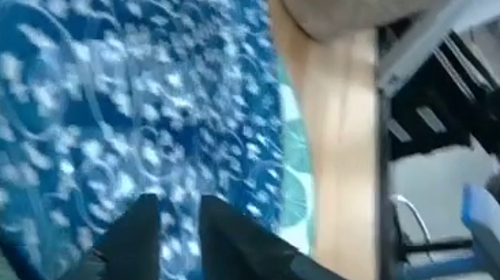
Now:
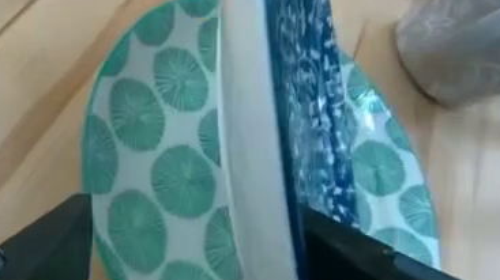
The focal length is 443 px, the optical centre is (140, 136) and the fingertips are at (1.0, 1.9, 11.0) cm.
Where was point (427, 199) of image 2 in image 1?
[302, 133]
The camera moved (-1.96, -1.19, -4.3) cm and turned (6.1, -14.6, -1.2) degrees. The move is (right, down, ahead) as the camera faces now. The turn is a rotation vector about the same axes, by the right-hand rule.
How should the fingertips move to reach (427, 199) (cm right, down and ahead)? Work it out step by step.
Match in image 1: (302, 133)
Lens distortion: small, but the parallax is too slight for a reliable depth
Estimated depth ~ 25.4 cm
Right of the camera ~ 16.7 cm
Down from the camera ~ 3.7 cm
From the fingertips = (right, down, depth) - fingertips = (16.7, 3.7, 25.4) - (1.0, 1.9, 11.0) = (15.7, 1.8, 14.4) cm
Between the fingers? no
